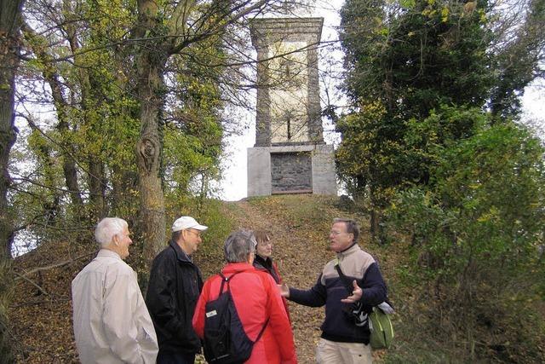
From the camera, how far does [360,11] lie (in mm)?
10938

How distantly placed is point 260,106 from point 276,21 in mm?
2416

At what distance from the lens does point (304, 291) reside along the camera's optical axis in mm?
4207

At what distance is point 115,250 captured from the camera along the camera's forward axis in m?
3.27

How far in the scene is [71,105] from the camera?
942cm

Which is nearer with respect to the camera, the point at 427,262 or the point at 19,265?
the point at 427,262

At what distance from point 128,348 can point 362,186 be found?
52.3 feet

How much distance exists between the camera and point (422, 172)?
1176 centimetres

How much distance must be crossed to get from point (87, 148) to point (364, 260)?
25.5 ft

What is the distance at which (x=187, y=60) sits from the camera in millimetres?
8641

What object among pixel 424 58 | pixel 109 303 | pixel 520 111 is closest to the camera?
pixel 109 303

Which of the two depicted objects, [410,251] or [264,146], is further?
[264,146]

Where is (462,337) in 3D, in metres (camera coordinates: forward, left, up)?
(5.35, -2.15, -1.75)

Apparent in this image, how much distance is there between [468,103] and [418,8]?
3.35 meters

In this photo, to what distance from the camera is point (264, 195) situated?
24828mm

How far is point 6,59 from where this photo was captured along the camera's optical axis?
16.2 feet

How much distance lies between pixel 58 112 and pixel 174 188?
327cm

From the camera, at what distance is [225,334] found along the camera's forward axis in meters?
3.02

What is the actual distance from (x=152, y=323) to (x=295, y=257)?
1148cm

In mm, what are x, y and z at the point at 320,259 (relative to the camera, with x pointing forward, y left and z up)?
(14547, -1481, -2385)

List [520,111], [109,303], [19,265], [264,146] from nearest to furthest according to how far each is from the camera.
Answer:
[109,303] → [19,265] → [520,111] → [264,146]

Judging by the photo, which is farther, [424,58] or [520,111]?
[520,111]

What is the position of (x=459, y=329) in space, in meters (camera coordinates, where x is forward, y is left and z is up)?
(5.37, -2.12, -1.67)
